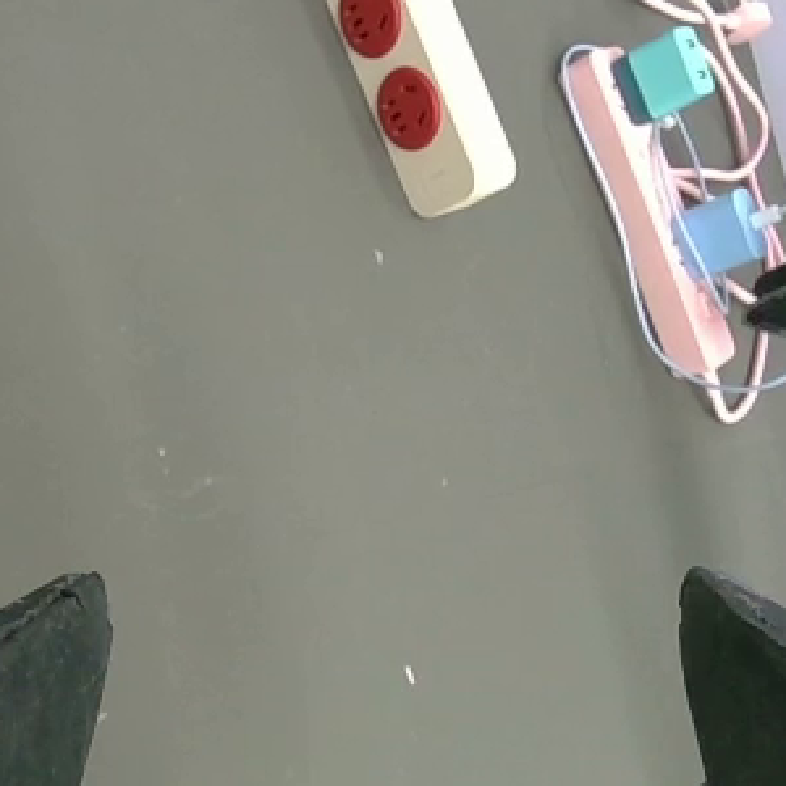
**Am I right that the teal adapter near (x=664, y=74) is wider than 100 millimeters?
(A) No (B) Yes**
(A) No

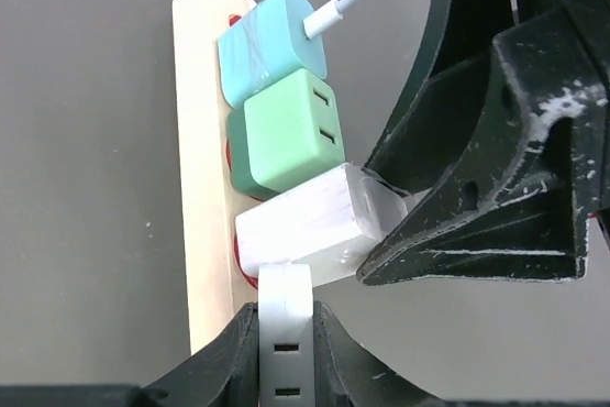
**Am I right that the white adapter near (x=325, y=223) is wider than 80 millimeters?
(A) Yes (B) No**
(B) No

